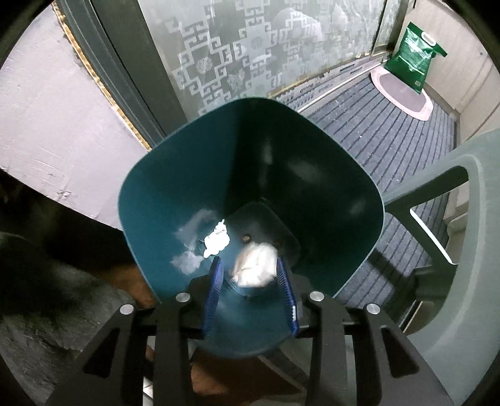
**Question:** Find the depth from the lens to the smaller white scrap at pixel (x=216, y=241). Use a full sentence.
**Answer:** The smaller white scrap at pixel (x=216, y=241) lies at roughly 41.9 centimeters from the camera.

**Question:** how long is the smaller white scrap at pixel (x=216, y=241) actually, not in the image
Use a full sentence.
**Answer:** The maximum extent of the smaller white scrap at pixel (x=216, y=241) is roughly 8.0 centimeters.

